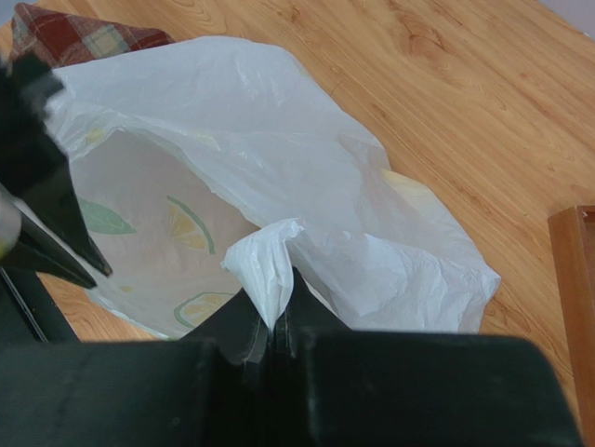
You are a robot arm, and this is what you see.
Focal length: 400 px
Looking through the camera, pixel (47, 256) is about 17.8 cm away.
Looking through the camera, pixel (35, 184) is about 13.6 cm away.
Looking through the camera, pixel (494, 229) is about 45.5 cm away.
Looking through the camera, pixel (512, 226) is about 45.5 cm away.
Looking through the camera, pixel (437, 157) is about 47.9 cm away.
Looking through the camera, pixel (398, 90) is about 50.3 cm away.
